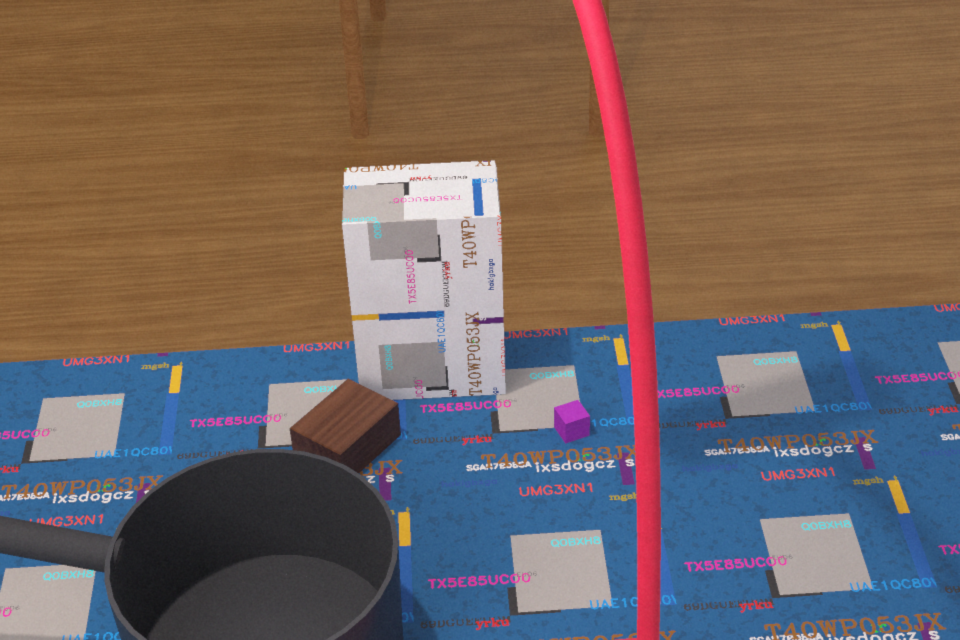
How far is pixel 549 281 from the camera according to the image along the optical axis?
227.6cm

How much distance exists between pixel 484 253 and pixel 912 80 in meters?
1.759

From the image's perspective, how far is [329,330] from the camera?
220.7cm

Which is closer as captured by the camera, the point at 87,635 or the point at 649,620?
the point at 649,620

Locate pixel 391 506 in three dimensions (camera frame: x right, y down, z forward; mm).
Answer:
(-60, 126, 1090)

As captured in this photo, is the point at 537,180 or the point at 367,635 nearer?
the point at 367,635

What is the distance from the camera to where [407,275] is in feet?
3.606

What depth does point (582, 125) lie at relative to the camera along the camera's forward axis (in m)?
2.585

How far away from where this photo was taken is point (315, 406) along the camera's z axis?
1.122 m

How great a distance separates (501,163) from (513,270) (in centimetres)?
27.3

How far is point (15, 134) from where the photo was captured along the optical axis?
2.615 m

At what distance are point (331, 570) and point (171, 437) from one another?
18.2 centimetres

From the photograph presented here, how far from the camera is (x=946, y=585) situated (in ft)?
3.352

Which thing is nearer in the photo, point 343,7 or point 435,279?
point 435,279

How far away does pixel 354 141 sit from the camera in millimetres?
2569

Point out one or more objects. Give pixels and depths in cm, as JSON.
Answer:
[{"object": "block", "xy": [571, 421], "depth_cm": 112.1}]

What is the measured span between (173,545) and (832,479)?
0.442 meters

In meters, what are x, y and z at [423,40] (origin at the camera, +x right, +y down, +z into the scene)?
(-0.099, -0.488, 2.810)
